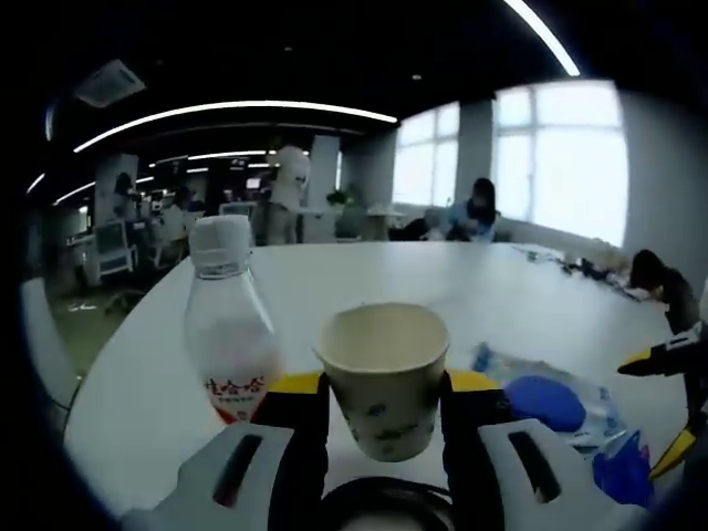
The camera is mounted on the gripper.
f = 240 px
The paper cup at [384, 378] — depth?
0.081 metres
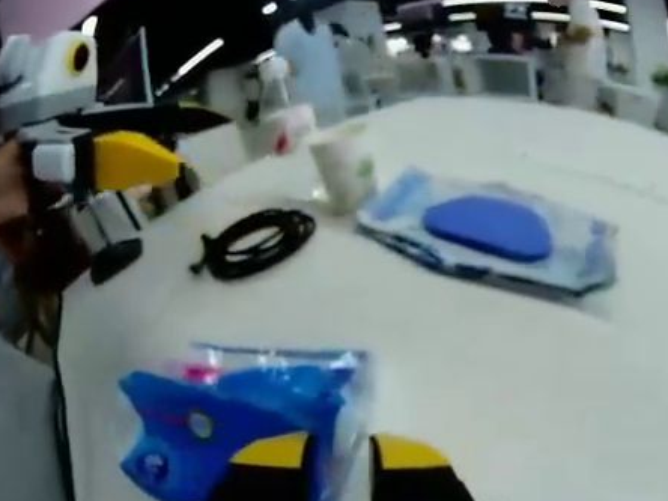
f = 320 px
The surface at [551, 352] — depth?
0.138 metres
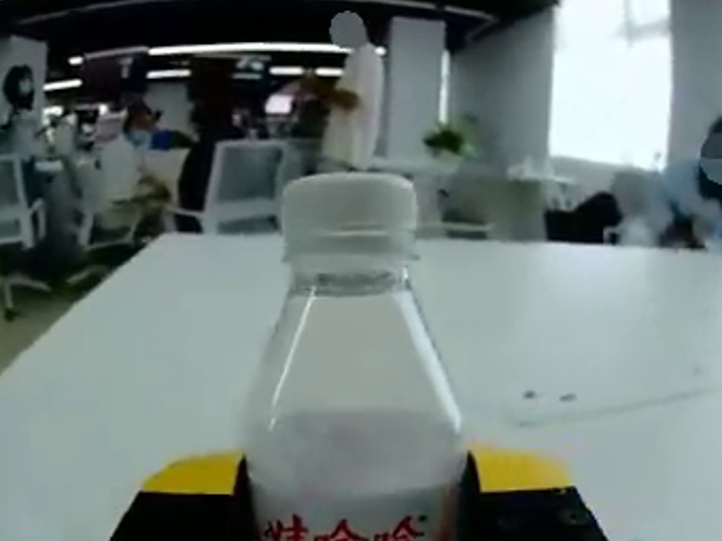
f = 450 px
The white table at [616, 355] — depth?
0.438 metres
